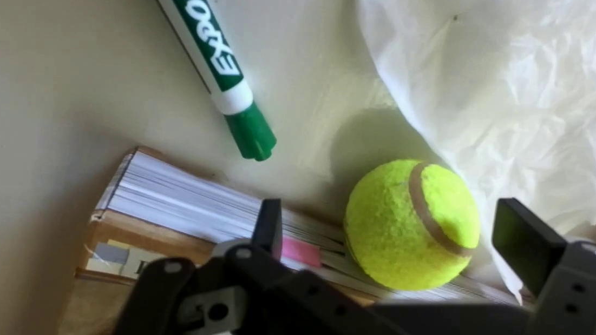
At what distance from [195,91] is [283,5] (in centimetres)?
5.6

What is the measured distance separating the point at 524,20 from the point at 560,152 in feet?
0.301

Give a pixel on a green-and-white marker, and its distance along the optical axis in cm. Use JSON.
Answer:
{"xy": [209, 44], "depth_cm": 15.5}

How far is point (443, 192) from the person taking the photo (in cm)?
17.1

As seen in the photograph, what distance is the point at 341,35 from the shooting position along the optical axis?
0.173m

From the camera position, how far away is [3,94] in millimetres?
180

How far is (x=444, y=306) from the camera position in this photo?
95mm

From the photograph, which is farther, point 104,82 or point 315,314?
point 104,82

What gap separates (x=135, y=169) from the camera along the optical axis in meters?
0.181

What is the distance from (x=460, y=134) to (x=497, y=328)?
0.423ft

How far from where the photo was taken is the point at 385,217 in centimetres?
17.1

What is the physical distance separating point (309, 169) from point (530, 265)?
0.369ft

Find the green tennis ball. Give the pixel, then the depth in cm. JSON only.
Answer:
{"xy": [407, 224], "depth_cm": 16.7}

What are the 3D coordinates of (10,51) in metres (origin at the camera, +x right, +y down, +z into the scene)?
(-0.120, -0.049, 0.170)

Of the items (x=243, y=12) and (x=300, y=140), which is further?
(x=300, y=140)

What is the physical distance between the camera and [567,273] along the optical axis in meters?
0.095

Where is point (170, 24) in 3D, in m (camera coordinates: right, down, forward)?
(-0.050, -0.056, 0.156)

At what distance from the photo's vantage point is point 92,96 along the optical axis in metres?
0.183
